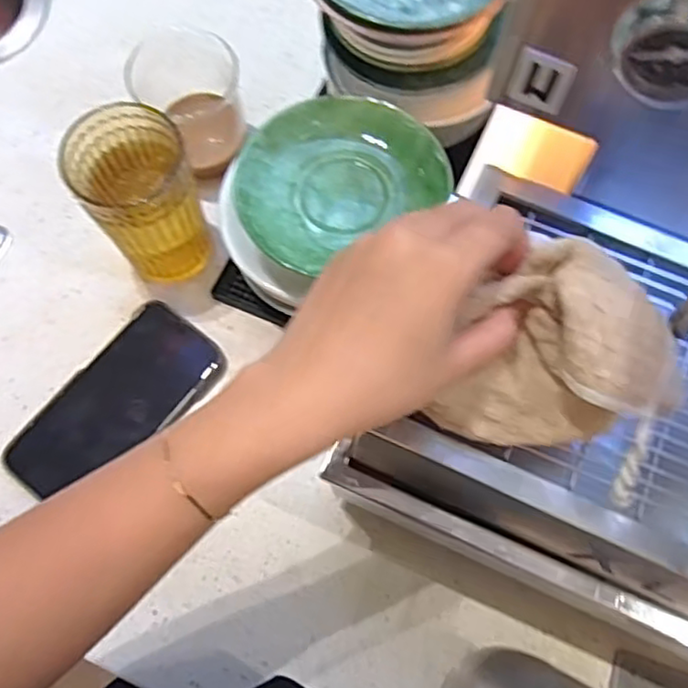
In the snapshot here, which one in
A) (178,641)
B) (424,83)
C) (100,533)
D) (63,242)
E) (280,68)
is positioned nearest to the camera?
(100,533)

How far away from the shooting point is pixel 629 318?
0.869ft

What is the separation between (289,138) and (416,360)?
26.6cm

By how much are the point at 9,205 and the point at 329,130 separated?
0.908ft

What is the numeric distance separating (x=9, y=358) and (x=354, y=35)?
0.345 m

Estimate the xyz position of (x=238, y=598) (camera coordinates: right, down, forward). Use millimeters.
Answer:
(-72, 175, 444)

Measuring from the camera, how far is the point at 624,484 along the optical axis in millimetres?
285

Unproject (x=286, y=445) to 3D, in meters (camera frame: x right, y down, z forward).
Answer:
(-0.022, 0.039, 0.251)

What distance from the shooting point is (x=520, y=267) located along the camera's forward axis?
28.4 centimetres

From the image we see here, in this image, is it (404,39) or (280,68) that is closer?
(404,39)

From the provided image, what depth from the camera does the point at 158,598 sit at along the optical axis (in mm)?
440

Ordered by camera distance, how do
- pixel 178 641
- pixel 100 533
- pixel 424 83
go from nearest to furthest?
pixel 100 533, pixel 178 641, pixel 424 83

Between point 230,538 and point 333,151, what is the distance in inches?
11.06

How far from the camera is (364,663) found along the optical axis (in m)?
0.431

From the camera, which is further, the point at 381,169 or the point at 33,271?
the point at 33,271

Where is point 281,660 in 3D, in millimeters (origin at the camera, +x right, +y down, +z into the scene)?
(-41, 212, 431)

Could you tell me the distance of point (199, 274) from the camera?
517 mm

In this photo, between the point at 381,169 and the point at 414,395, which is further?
the point at 381,169

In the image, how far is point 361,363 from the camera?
250mm

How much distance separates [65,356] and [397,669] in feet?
1.084

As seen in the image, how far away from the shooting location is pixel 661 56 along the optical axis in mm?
260

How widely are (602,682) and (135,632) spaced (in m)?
0.312

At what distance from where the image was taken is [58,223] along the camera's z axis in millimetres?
546
